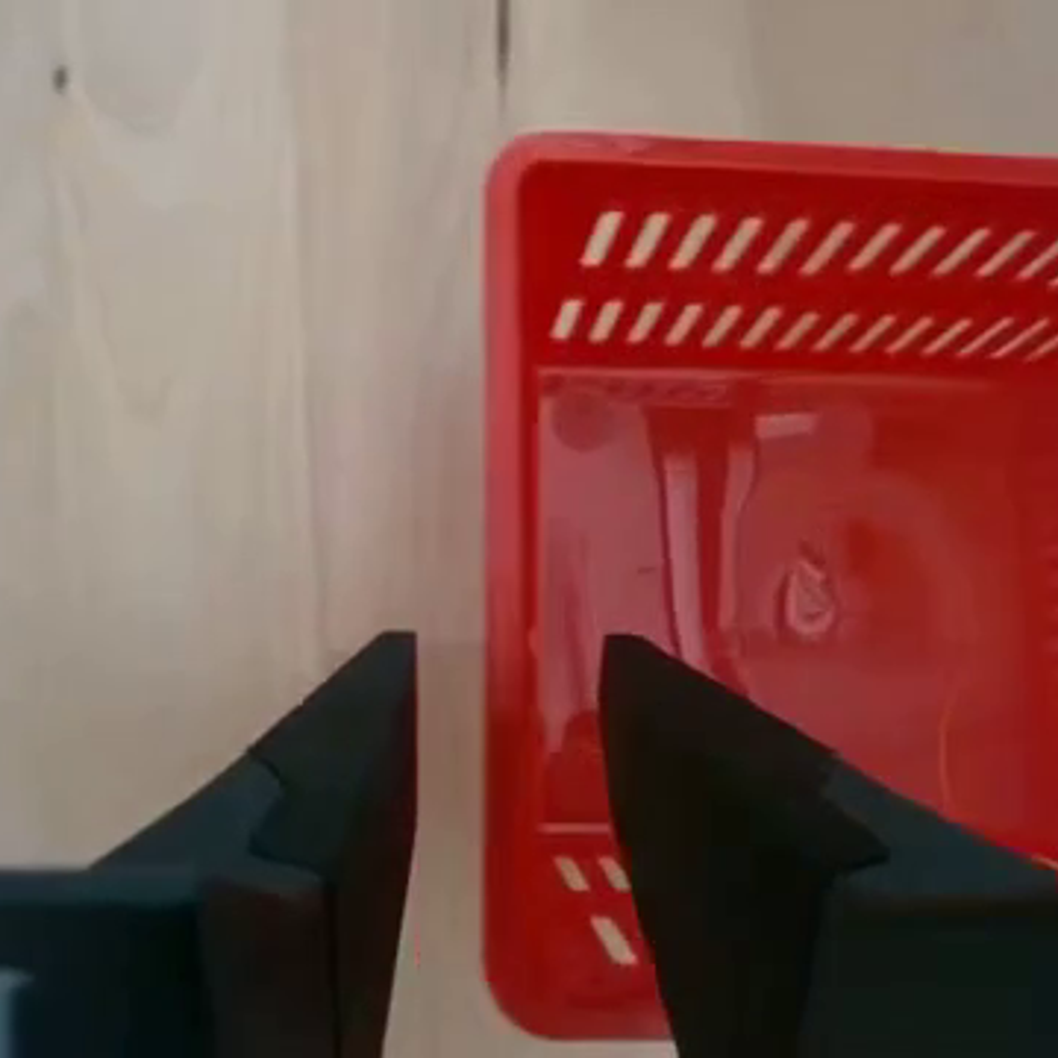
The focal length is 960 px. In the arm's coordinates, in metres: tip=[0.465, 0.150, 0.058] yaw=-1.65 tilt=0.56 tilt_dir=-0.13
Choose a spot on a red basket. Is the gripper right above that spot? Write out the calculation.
Red basket: at (927, 398)
Where the gripper would land: (470, 705)
Error right in the picture ≈ 0.088 m
Error up in the picture ≈ 0.057 m
Picture right, in the arm's axes = (cos(yaw), sin(yaw)) = (cos(-1.65), sin(-1.65)) = (-0.079, -0.997)
Picture up, in the arm's axes = (-sin(yaw), cos(yaw)) = (0.997, -0.079)
Move = error right × picture right + error up × picture up = 0.088 × (-0.079, -0.997) + 0.057 × (0.997, -0.079) = (0.050, -0.092) m
New position = tip + move = (0.465, 0.150) + (0.050, -0.092) = (0.515, 0.058) m
Distance to move = √(0.050² + (-0.092)²) = 0.105 m
Lined up (within 0.02 m)? 0.105 ≥ 0.02, so no
